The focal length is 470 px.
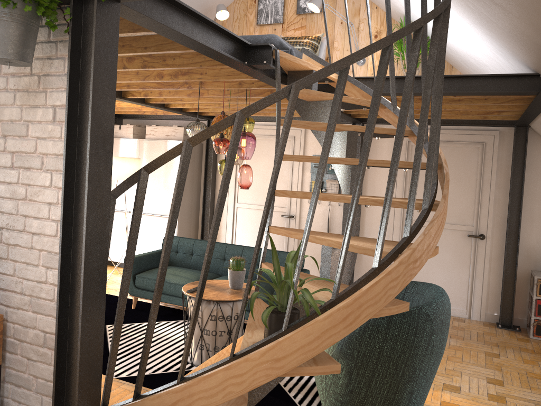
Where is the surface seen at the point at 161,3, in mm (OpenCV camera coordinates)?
(-528, -873, 2276)

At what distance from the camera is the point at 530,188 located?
18.0 feet

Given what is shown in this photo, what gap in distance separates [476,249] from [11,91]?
5.25 m

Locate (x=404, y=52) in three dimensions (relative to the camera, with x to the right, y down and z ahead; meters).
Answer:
(1.54, -1.50, 5.37)

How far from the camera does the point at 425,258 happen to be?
2252 millimetres

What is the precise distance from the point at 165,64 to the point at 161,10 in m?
1.15

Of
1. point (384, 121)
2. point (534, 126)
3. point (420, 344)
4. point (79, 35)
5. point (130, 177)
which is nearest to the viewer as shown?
point (79, 35)

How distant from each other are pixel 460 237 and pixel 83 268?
197 inches

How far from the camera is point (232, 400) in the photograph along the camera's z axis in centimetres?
210

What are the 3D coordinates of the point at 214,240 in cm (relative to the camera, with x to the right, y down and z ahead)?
(-24, 24, 198)

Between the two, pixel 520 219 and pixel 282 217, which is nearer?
pixel 520 219

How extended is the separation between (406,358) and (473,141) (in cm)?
365

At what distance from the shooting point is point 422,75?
3.10 m

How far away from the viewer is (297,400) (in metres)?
3.46

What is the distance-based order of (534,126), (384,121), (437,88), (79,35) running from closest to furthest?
(79,35), (437,88), (534,126), (384,121)

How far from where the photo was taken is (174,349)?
426 cm

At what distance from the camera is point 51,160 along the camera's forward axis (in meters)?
2.05

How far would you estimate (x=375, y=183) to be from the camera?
6.19m

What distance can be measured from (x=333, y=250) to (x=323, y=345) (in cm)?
67

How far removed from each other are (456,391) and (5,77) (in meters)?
3.83

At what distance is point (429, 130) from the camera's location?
19.3ft

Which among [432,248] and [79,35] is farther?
[432,248]

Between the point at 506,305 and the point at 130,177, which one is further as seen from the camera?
the point at 506,305
